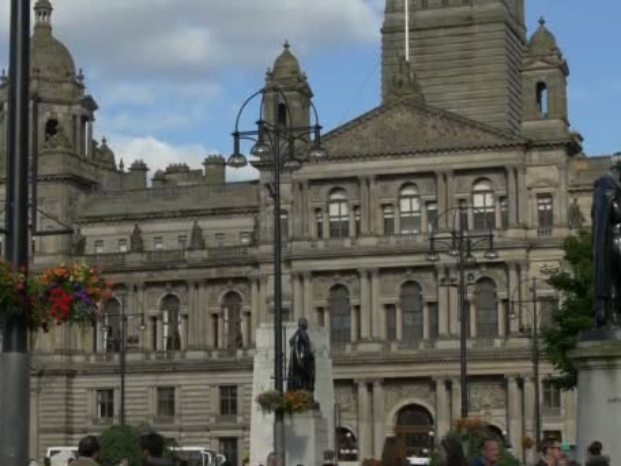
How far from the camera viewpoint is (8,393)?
17844 mm

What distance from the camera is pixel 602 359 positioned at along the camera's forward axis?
85.7 feet

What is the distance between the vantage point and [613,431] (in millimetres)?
25918

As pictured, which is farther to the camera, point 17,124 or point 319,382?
point 319,382

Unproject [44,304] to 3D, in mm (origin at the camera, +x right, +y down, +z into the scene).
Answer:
(-3223, 866, 19829)

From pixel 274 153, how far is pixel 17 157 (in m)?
22.7

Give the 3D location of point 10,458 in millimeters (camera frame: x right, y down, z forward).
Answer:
(-3193, 2396, 17407)

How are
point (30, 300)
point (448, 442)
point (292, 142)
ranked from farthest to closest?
point (292, 142), point (30, 300), point (448, 442)

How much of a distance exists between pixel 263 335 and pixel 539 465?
34249mm

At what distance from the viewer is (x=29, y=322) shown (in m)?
19.6

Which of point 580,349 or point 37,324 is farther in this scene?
point 580,349

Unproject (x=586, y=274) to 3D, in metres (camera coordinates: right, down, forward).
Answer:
(9.57, 1.44, 57.12)

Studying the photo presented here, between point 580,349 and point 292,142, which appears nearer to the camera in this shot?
point 580,349

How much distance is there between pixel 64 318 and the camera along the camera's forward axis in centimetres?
2057

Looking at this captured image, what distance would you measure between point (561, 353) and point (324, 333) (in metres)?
8.39

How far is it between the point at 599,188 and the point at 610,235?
772mm

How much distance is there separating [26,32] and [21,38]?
0.11 meters

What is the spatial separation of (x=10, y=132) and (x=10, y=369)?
8.59 feet

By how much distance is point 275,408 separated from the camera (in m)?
42.3

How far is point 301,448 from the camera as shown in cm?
4616

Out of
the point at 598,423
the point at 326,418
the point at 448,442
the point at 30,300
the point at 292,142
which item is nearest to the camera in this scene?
the point at 448,442

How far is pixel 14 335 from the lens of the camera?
1870 cm

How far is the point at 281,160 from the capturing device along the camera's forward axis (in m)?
46.1
